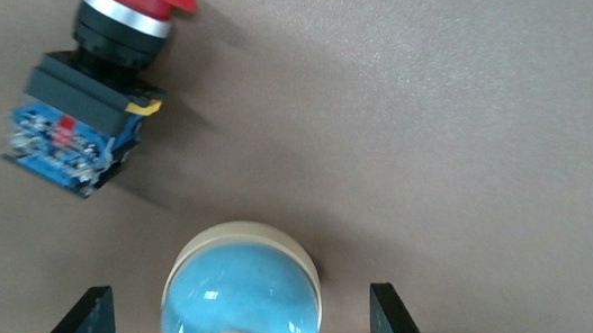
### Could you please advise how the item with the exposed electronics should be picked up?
Please grip it gently by its solid housing and avoid touching the exposed electronics.

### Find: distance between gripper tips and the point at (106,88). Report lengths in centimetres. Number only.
8.9

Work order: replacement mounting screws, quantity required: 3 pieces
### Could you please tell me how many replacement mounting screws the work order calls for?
The work order calls for 3 pieces.

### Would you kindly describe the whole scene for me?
The view looks down on a plain, brownish-grey surface that is mostly empty. At the upper left is a device with a red and black top, a silver band and a blue section of electronics, and near the bottom is a round, cream-rimmed object with a shiny blue top. Two dark gripper fingertips show along the lower edge.

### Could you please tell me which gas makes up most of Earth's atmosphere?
Nitrogen

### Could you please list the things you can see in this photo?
Device with exposed electronics, round blue-topped object, gripper fingertips

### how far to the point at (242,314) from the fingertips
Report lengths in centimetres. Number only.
1.9

